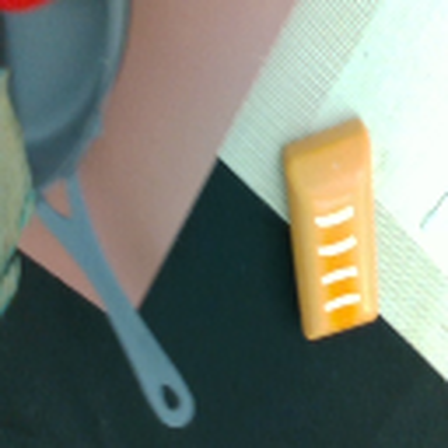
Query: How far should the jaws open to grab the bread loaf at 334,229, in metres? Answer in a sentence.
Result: A grasp on the bread loaf at 334,229 requires a jaw opening of about 0.046 m.
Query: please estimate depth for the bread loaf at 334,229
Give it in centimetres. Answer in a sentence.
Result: The bread loaf at 334,229 sits 25.0 cm from the camera.
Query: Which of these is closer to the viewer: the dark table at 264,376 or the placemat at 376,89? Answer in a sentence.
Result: From the camera's viewpoint, the closer of the dark table at 264,376 and the placemat at 376,89 is the placemat.
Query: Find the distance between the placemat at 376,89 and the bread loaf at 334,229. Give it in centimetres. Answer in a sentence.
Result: The Euclidean distance from the placemat at 376,89 to the bread loaf at 334,229 measures 6.7 cm.
